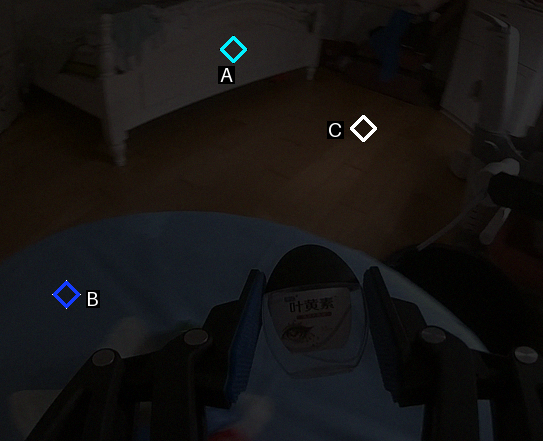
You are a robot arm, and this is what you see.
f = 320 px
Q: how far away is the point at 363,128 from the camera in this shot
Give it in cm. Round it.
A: 186 cm
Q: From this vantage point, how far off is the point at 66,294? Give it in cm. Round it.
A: 24 cm
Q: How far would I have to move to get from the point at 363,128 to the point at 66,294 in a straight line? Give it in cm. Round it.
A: 190 cm
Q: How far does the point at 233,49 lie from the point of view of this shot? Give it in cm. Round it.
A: 167 cm
